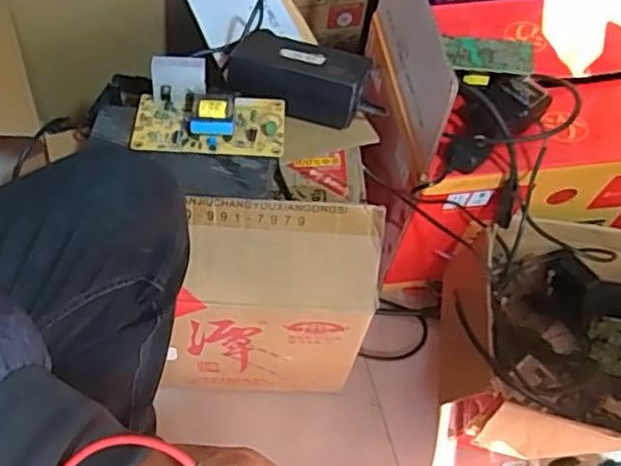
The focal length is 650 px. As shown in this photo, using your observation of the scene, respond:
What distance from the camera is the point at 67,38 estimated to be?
1.027 metres

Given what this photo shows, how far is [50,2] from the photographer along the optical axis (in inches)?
39.03

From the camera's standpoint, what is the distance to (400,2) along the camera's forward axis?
833 mm

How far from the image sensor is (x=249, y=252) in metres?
0.643

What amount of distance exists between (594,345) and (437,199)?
31.9 cm

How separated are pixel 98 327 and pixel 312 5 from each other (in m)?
0.766

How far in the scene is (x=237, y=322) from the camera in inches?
27.08

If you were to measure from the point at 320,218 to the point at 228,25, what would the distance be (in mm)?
380

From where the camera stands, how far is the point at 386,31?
0.865 meters

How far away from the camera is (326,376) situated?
0.846 metres

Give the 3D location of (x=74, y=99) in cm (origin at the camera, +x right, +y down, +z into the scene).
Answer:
(-41.2, -22.9, 109.1)

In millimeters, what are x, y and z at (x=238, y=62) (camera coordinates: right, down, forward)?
(-88, -193, 756)

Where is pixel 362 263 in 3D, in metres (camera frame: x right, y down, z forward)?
(0.046, 0.032, 0.646)

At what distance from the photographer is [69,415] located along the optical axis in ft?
0.878

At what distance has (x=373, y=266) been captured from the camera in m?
0.648

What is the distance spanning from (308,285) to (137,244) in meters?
0.202

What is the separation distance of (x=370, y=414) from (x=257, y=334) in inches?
10.68
